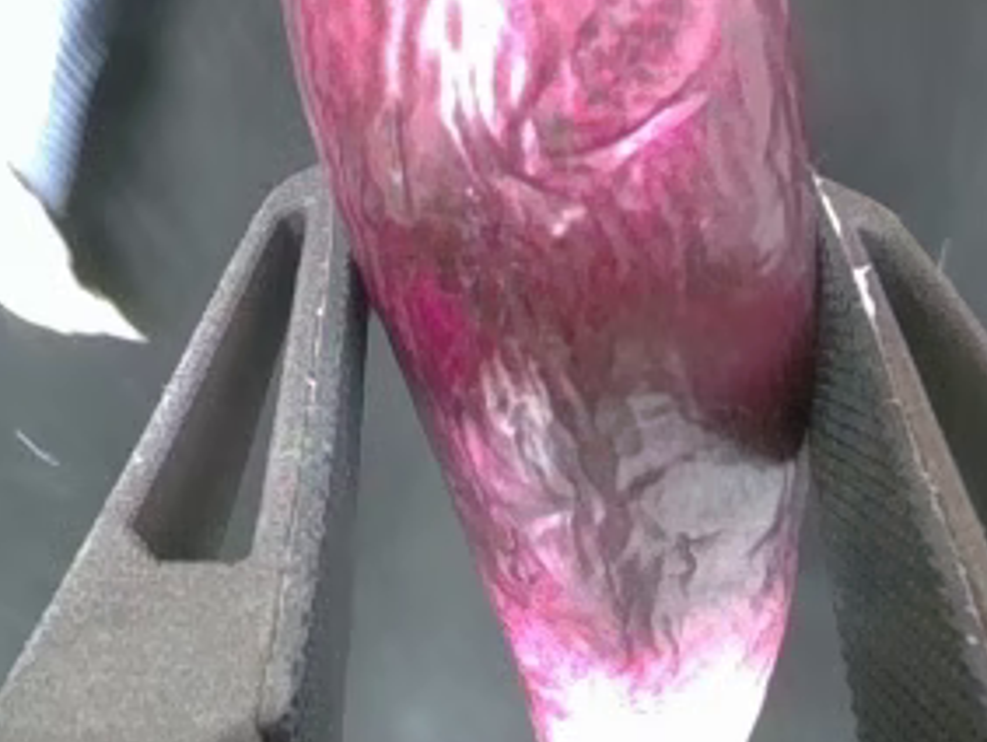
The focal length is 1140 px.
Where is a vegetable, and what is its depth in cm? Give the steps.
Location: (551, 288)
Opposite edges: (382, 323), (812, 196)
Size in pixels = √((812 − 382)² + (323 − 196)²) = 448 px
True size ≈ 4.1 cm
Depth = focal length × true size ÷ size in pixels = 1140 × 4.1 ÷ 448 = 10.4 cm
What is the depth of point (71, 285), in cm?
20.2
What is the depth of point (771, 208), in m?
0.101
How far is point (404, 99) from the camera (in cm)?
9.1
